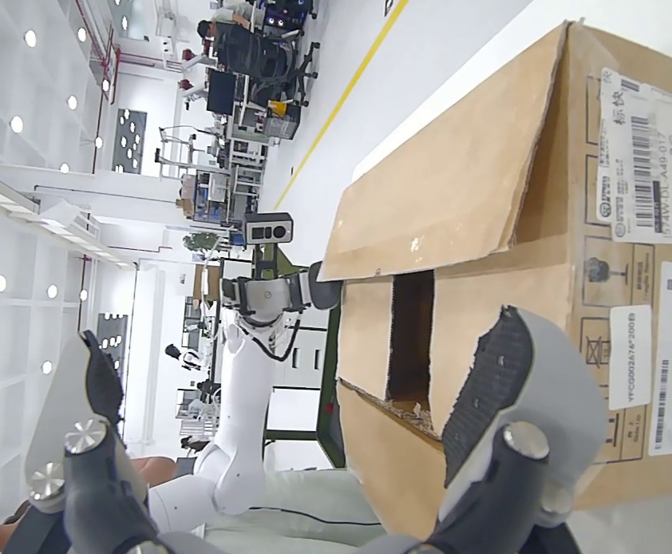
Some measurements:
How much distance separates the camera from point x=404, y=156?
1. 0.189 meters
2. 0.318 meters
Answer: 2
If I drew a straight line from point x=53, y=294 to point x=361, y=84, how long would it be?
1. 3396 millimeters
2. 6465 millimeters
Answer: 2
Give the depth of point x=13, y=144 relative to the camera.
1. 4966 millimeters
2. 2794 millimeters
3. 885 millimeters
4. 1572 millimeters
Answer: 1
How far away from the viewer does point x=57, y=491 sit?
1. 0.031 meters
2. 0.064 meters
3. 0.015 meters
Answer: 2
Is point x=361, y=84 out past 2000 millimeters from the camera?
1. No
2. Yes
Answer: 2
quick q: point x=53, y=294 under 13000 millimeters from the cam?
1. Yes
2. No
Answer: 1
